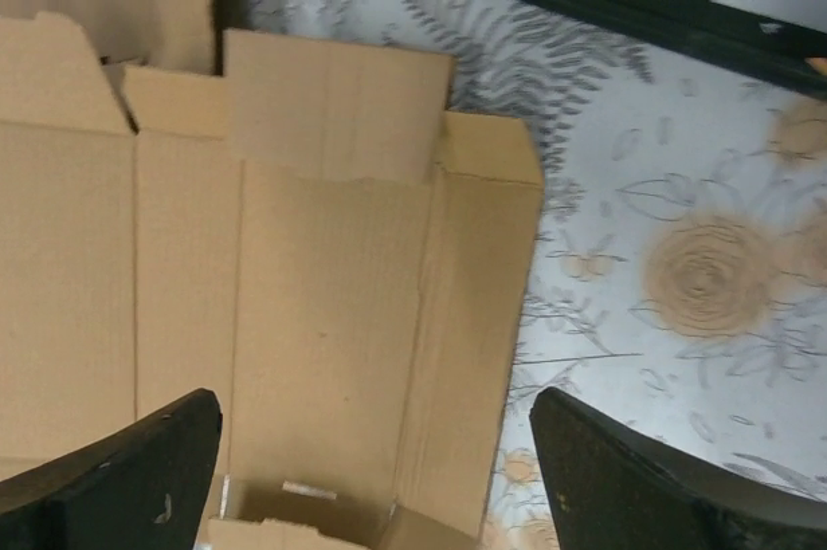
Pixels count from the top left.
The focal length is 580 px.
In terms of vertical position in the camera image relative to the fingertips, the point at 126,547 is further down.
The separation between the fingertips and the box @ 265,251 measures 0.14 m.
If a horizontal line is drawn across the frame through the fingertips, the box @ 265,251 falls above it.
